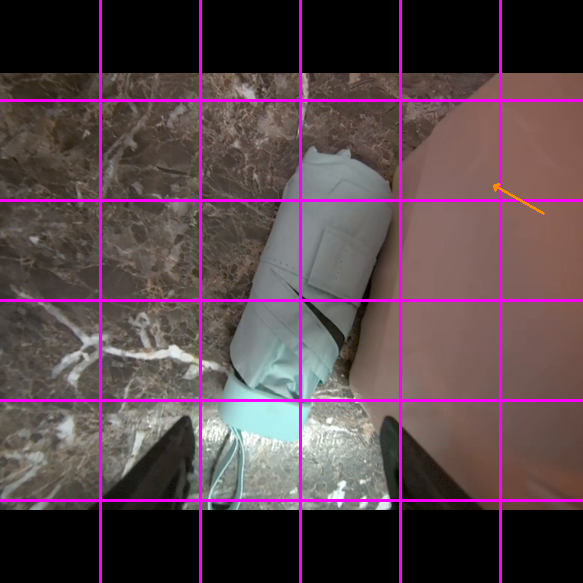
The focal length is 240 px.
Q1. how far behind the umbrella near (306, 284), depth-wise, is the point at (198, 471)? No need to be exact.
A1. About 1 in further away.

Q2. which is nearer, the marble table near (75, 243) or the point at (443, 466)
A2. Going with the point at (443, 466).

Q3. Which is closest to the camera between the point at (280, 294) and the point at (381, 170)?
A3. The point at (280, 294) is the nearer one.

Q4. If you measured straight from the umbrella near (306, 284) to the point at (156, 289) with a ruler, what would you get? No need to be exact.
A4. ~4 in

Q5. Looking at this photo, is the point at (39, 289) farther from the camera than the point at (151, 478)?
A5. Yes

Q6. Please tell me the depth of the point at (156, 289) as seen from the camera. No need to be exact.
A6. Approximately 6 in.

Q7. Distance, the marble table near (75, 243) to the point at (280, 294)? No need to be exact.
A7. My estimate is 5 in.

